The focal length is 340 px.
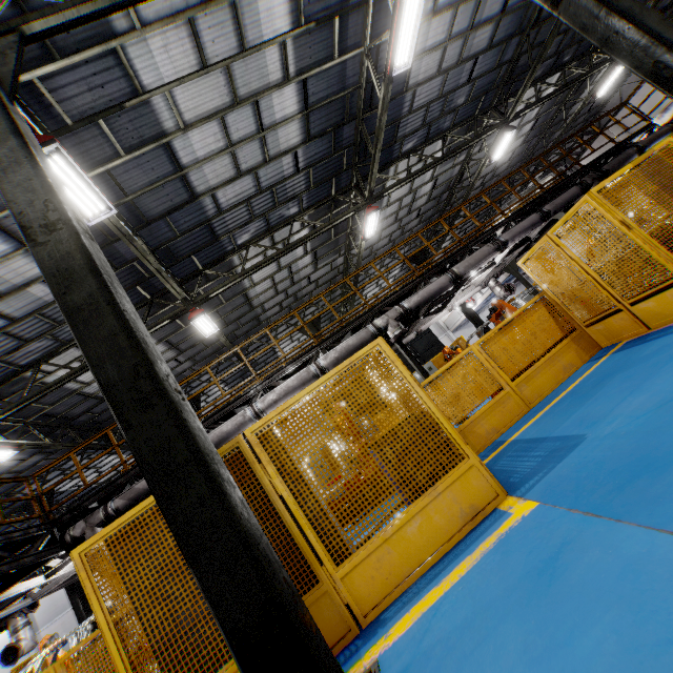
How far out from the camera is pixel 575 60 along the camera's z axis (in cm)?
1594

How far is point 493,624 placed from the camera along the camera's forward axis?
2.21 meters

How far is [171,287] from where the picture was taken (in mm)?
9984

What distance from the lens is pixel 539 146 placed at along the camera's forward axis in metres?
22.8

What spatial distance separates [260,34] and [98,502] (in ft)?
40.3

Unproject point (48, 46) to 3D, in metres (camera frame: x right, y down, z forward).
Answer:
(-4.59, -4.63, 5.38)

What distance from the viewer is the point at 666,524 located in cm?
200

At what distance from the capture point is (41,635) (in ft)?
86.9

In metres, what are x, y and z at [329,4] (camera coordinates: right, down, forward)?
(-0.15, -7.39, 7.49)

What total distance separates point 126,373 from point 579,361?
721 cm

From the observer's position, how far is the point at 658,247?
15.6 feet

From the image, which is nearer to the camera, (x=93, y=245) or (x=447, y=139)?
(x=93, y=245)

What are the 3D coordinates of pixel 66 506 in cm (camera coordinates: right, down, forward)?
(-1815, 1143, 2264)

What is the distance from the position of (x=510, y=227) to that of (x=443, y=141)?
516 cm

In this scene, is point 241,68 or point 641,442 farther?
point 241,68

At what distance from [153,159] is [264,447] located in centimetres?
759

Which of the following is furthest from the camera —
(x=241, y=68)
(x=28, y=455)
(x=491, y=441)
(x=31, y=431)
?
(x=28, y=455)

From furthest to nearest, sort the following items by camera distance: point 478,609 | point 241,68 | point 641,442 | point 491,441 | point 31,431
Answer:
point 31,431
point 241,68
point 491,441
point 641,442
point 478,609

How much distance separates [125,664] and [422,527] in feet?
10.1

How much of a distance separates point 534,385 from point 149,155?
9518 mm

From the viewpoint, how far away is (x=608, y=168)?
1175cm

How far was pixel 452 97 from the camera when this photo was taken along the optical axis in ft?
42.0

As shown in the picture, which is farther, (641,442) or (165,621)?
(165,621)
